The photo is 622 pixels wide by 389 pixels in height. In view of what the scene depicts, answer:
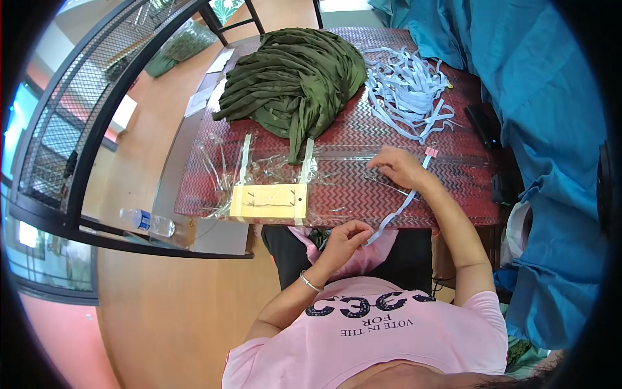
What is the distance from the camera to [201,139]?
0.627 m

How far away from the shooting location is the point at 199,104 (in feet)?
2.589

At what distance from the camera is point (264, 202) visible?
18.81 inches

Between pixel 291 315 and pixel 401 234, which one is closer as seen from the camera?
pixel 291 315

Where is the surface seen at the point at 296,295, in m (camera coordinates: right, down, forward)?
(-0.022, 0.213, 0.367)

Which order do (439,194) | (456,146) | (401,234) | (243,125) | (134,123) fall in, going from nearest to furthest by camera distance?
1. (439,194)
2. (456,146)
3. (401,234)
4. (243,125)
5. (134,123)

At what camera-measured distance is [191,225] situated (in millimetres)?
581

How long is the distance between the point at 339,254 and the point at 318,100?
0.347m

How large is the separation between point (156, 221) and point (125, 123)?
7.795ft

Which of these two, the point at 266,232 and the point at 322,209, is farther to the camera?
the point at 266,232

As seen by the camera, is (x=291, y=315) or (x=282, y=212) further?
(x=282, y=212)

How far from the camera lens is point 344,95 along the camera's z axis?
48.1cm

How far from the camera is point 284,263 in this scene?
56.5 centimetres

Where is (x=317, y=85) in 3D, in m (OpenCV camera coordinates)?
(0.024, -0.254, 0.436)

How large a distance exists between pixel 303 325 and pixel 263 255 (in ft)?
2.463

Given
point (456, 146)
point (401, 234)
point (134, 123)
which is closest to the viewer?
point (456, 146)

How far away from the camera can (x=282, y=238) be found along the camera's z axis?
0.584m

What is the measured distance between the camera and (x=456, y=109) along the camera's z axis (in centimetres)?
45.8

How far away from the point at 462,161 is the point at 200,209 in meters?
0.764

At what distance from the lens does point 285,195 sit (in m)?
0.469

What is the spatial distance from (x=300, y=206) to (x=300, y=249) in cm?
18.2

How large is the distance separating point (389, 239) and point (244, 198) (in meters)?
0.396

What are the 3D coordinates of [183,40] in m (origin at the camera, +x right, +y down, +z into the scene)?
(-1.610, -1.933, 1.656)
